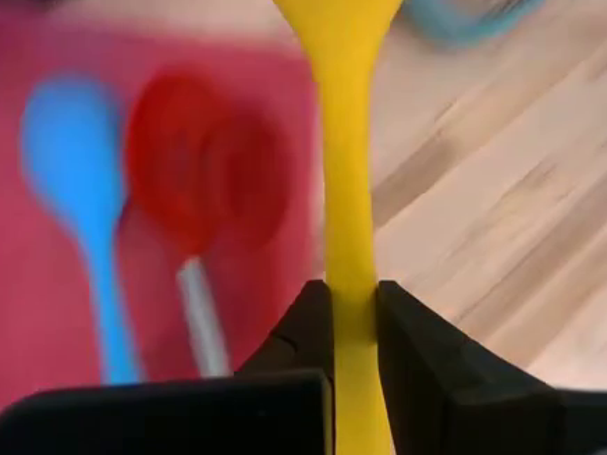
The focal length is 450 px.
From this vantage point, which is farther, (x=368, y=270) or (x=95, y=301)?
(x=95, y=301)

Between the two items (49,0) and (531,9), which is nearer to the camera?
(49,0)

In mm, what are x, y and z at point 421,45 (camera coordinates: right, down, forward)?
(87, -134, 326)

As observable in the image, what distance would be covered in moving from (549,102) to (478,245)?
13.9cm

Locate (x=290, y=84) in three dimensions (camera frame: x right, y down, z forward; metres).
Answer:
(-0.008, -0.094, 0.296)

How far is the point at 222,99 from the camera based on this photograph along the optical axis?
0.924 ft

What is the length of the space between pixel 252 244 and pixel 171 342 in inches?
3.05

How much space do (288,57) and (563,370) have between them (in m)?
0.338

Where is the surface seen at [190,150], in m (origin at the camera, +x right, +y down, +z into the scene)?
(-0.067, -0.046, 0.273)

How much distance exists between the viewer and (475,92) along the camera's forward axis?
1.120 feet

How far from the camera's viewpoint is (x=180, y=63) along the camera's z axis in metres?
0.275

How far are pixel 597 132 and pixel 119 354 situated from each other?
1.360 ft

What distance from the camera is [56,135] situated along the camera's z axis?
0.244 metres

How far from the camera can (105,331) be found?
0.864ft

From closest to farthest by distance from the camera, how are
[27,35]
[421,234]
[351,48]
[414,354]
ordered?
1. [414,354]
2. [351,48]
3. [27,35]
4. [421,234]

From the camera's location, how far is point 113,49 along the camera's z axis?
0.263 meters

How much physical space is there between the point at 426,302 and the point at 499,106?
165 mm

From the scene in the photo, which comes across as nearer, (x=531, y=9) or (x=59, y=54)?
(x=59, y=54)

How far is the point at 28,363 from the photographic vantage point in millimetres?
252

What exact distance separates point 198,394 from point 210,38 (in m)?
0.281

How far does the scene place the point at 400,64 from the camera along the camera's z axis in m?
0.321

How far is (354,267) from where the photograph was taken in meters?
0.097

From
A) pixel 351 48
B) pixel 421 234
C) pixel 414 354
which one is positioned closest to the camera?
pixel 414 354
